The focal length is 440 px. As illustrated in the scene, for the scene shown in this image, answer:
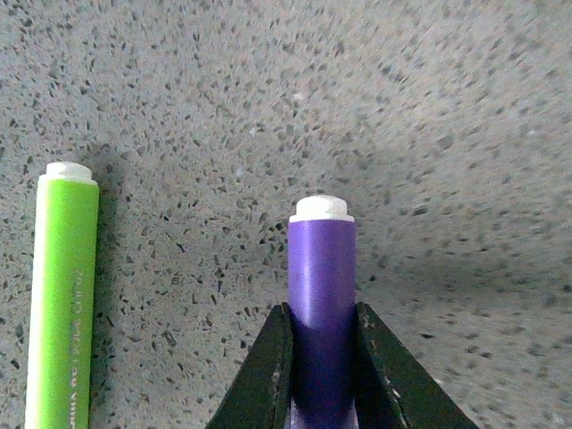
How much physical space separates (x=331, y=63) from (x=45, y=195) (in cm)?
8.4

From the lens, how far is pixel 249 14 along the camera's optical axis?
0.129 m

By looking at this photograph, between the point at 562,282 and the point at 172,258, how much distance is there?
102 mm

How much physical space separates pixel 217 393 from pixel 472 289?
72 millimetres

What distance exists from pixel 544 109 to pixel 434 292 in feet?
0.187

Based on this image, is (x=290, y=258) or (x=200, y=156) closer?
(x=290, y=258)

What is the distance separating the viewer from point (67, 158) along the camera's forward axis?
126 millimetres

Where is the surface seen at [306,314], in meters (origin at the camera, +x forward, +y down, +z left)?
(0.087, 0.020, -0.004)

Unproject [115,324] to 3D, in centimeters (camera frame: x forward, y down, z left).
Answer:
(11.9, 3.0, 4.7)

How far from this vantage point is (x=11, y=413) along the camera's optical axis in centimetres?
11.6

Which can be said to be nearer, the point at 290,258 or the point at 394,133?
the point at 290,258

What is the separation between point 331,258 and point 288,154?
0.138 ft

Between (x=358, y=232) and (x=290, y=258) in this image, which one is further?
(x=358, y=232)

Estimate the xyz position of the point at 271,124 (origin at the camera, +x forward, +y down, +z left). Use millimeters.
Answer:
(123, -25, 4)

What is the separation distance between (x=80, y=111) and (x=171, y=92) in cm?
2.8

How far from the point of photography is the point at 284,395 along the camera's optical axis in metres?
0.069

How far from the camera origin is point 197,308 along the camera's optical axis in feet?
0.385

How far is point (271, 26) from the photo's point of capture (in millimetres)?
128

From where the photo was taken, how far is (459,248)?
0.114 metres

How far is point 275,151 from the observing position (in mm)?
122

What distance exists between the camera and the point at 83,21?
0.436ft
